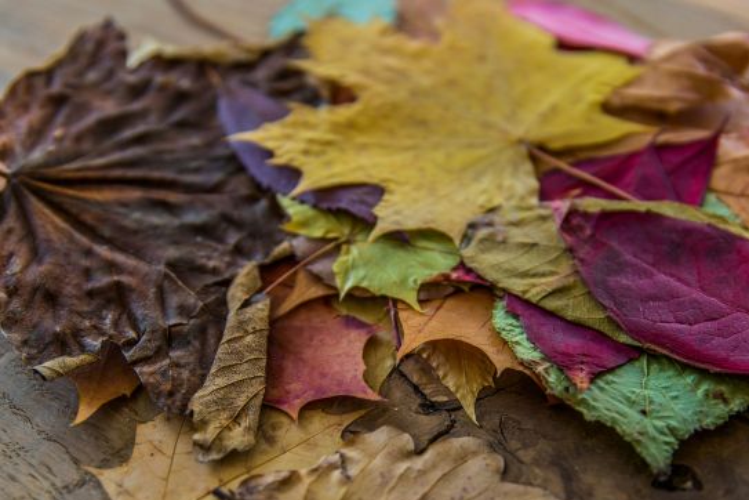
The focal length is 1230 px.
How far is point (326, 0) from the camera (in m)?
0.42
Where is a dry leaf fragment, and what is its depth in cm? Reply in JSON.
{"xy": [192, 481], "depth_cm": 27.6}
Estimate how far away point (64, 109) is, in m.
0.36
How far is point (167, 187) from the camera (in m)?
0.34
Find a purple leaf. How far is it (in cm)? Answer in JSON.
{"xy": [643, 174], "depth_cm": 33.4}
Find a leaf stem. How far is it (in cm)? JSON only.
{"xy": [580, 173], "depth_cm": 33.5}
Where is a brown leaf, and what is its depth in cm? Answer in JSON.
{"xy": [236, 370], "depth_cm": 28.9}
